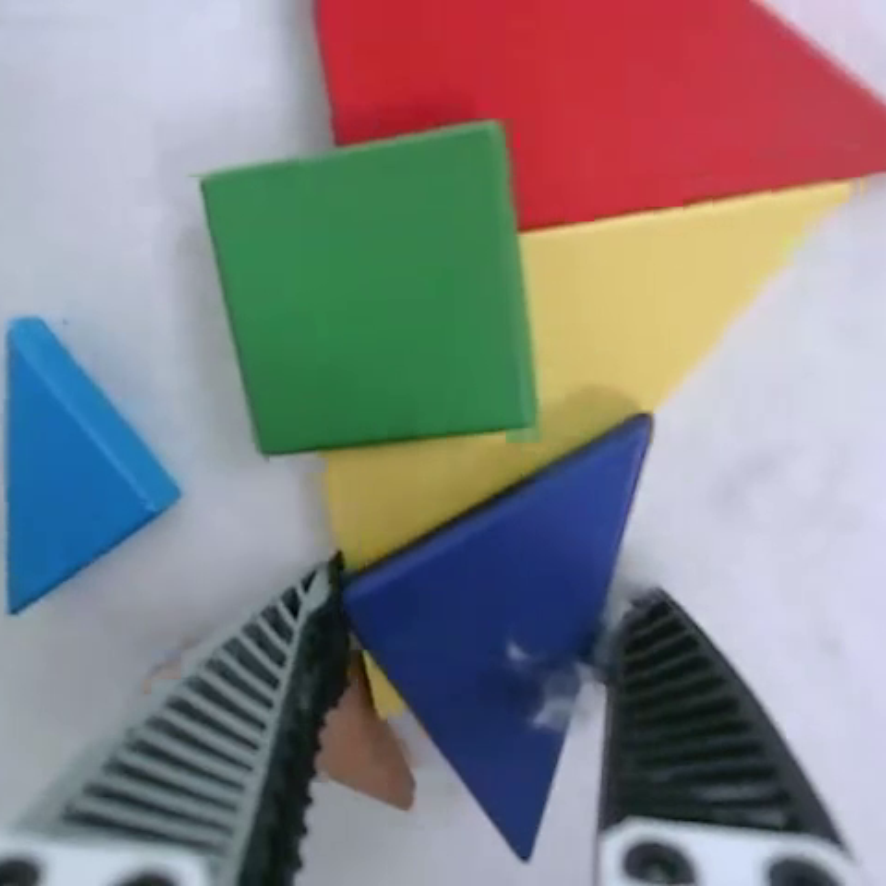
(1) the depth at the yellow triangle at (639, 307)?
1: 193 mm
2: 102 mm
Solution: 2
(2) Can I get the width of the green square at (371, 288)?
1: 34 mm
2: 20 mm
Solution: 1
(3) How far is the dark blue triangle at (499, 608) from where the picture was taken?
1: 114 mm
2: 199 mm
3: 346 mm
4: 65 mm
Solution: 1
